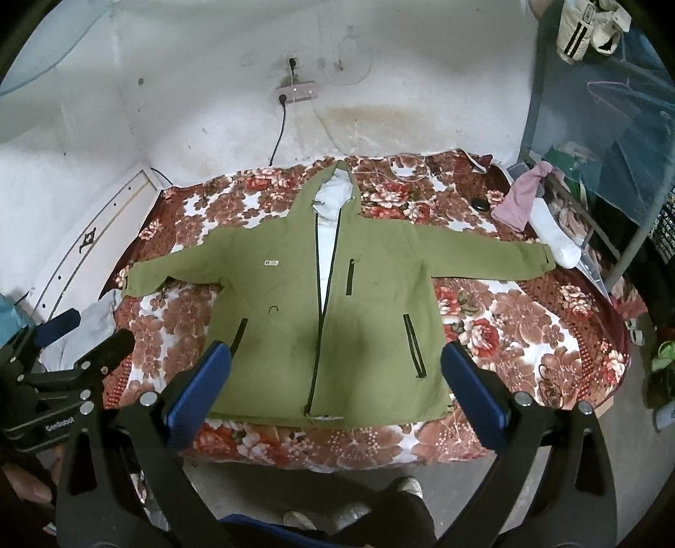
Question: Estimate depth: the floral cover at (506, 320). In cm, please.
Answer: 65.4 centimetres

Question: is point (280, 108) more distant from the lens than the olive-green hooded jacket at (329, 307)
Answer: Yes

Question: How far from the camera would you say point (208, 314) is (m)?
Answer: 0.735 metres

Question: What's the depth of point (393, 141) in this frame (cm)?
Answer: 114.2 centimetres

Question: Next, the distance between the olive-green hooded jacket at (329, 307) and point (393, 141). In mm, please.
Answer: 906 millimetres

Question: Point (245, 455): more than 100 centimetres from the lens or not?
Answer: No

